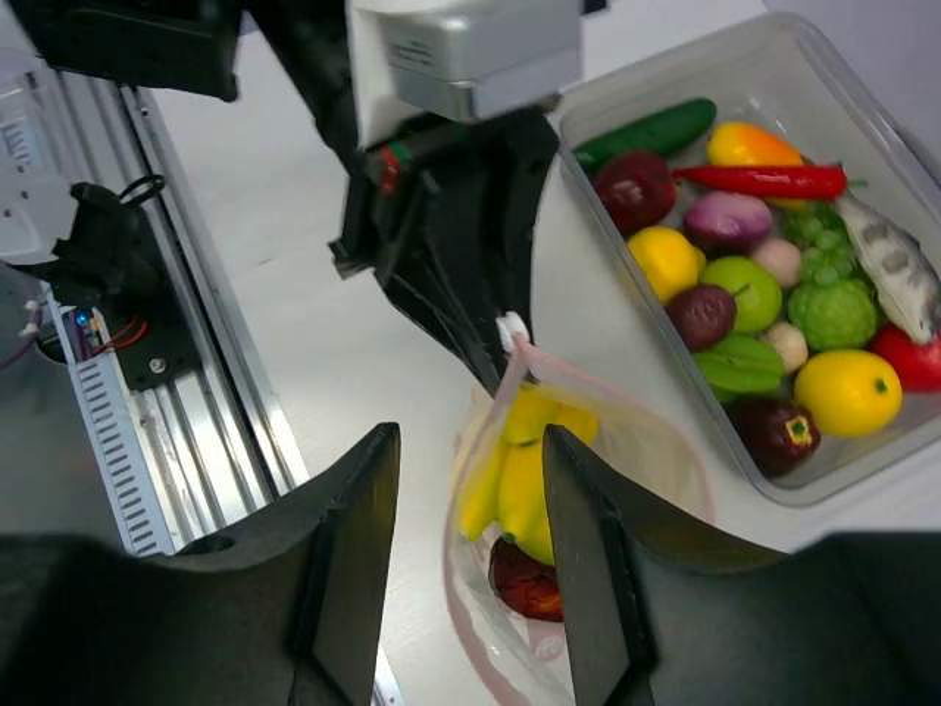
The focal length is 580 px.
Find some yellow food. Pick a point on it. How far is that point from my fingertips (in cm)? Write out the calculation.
Where the fingertips would meet: at (469, 434), depth ~ 14.9 cm
Yellow food: at (850, 390), depth ~ 48.9 cm
Forward = object depth - fingertip depth = 48.9 - 14.9 = 34.0 cm
Right of the fingertips ~ 32.3 cm
Down from the fingertips ~ 0.7 cm
Total distance = sqrt(forward**2 + right**2 + down**2) = sqrt(34.0**2 + 32.3**2 + 0.7**2) = 46.9 cm
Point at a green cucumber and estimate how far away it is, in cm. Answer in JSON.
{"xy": [668, 131], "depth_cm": 58.9}
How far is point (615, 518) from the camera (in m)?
0.084
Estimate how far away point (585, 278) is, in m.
0.588
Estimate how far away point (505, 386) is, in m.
0.250
